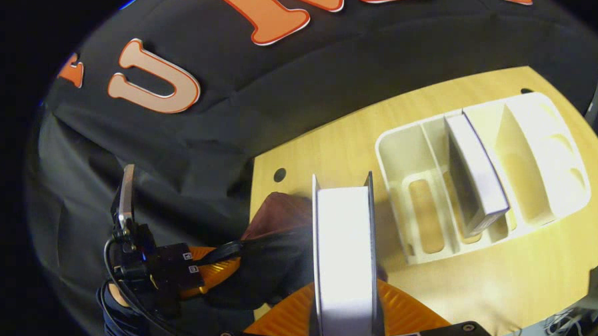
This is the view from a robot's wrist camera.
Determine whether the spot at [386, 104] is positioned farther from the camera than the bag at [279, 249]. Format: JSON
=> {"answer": true}
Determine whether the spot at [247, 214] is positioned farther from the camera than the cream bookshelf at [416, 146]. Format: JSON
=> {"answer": true}
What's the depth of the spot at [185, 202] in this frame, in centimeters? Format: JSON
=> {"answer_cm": 71.4}
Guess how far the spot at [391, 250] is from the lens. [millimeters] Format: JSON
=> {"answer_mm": 400}
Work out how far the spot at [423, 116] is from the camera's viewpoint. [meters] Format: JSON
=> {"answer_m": 0.505}
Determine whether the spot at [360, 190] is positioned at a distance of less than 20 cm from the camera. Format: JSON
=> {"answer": true}
